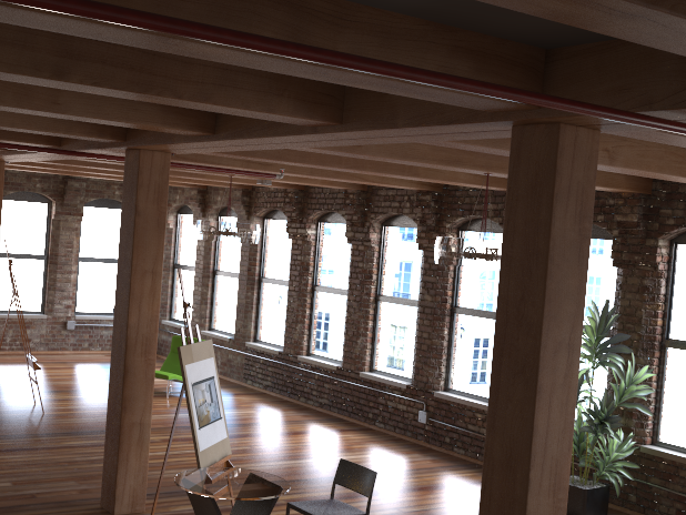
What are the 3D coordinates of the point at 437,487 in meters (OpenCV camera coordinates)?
(0.97, 2.36, 10.12)

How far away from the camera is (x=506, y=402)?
4.72m

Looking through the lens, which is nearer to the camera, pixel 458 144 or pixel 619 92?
pixel 619 92

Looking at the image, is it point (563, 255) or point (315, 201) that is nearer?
point (563, 255)

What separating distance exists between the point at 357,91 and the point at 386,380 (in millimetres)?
7689

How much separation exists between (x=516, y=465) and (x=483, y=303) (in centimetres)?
719

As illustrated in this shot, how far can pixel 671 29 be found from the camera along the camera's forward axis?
277 cm

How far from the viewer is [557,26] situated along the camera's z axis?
3999 mm

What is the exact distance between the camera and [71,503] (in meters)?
8.36

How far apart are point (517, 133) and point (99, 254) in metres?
14.1

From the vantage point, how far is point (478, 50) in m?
4.22

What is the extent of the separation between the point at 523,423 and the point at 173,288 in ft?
45.7

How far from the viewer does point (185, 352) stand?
7428 mm

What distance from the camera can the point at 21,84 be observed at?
5956 millimetres

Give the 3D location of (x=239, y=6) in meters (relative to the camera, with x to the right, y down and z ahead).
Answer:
(-0.37, -0.90, 3.50)

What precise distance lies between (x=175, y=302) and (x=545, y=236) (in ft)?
45.7

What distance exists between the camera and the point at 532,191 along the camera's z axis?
15.3 ft

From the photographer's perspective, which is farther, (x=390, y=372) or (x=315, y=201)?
(x=315, y=201)

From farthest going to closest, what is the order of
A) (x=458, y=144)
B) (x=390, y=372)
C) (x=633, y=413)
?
(x=390, y=372)
(x=633, y=413)
(x=458, y=144)

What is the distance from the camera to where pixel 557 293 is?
15.2ft

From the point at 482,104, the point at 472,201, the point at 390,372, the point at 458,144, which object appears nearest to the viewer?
the point at 482,104

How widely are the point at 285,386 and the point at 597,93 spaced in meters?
10.9

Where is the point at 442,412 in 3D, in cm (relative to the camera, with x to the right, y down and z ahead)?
(119, 187, 1195)
